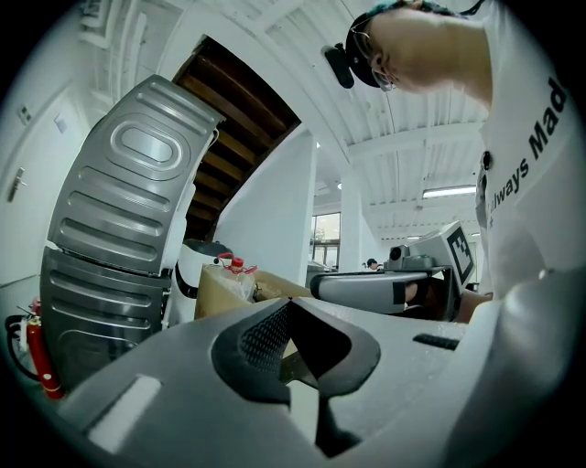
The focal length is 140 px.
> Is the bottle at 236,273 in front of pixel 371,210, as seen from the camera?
Yep.
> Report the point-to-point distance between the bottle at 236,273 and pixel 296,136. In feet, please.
Around 7.5 feet.
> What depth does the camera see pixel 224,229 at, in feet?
Around 8.8 feet.
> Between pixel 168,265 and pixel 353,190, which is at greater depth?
Pixel 353,190.
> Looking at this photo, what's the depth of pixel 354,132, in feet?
Around 6.5 feet.
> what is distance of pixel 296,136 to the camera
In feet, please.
Around 6.8 feet.
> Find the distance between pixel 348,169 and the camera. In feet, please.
Around 8.0 feet.
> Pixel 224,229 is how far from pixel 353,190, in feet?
Around 8.9 feet.
